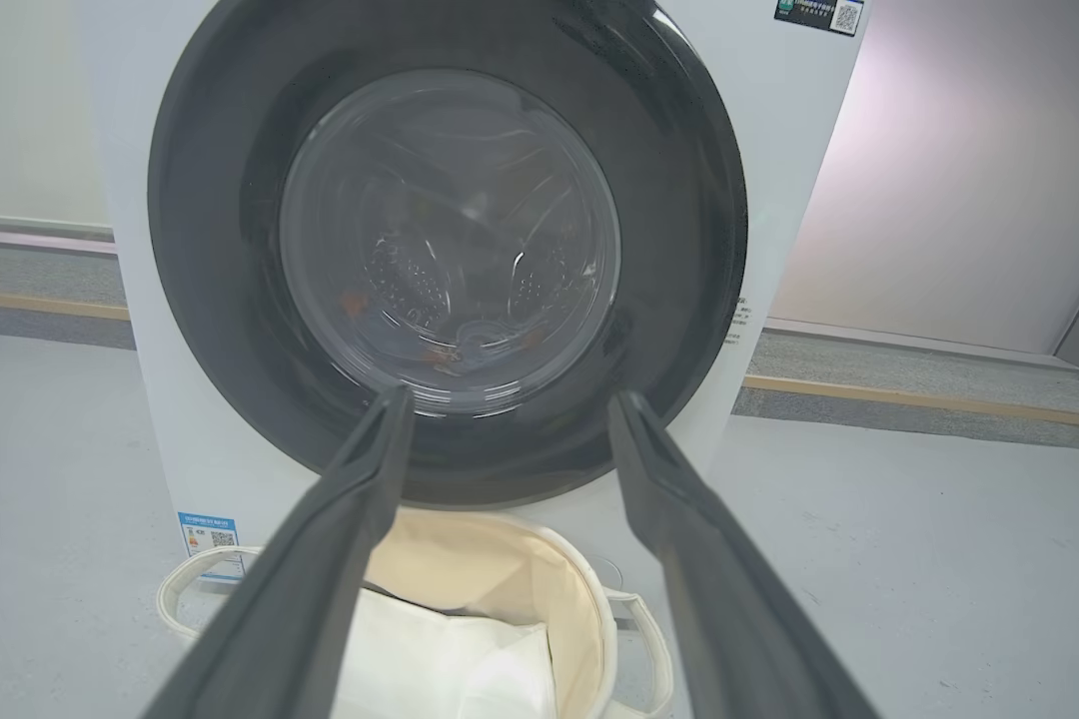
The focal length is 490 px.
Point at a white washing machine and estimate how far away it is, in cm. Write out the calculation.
Position in the image: (461, 196)
Edge pixels: (131, 314), (765, 314)
Span in pixels = 765 - 131 = 634 px
Real span ≈ 59.1 cm
Depth = focal length * real span / span in pixels = 490 * 59.1 / 634 = 45.7 cm
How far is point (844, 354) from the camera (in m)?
1.356
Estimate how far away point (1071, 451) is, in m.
1.220
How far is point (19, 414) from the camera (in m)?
0.915
